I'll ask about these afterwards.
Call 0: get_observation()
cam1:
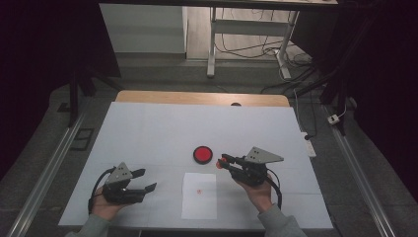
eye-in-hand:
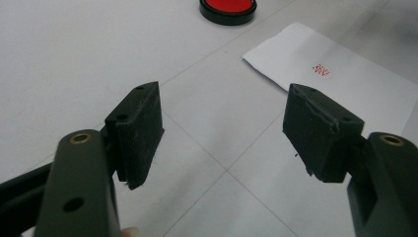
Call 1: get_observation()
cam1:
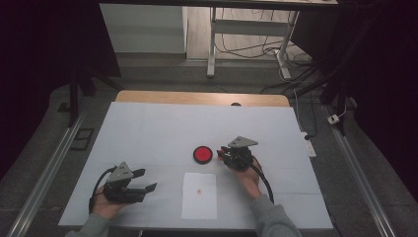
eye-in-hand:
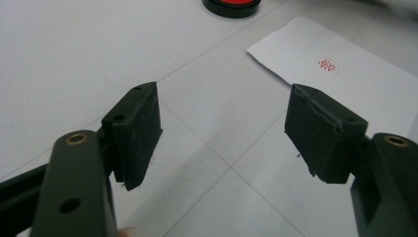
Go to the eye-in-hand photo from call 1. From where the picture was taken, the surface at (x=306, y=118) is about 9.4 cm away.
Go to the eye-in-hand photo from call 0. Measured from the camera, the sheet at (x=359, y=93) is 20.4 cm away.
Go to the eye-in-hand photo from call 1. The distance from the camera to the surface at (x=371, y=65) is 21.8 cm.
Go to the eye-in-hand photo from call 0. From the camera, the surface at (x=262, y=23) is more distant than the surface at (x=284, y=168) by 10.1 cm.
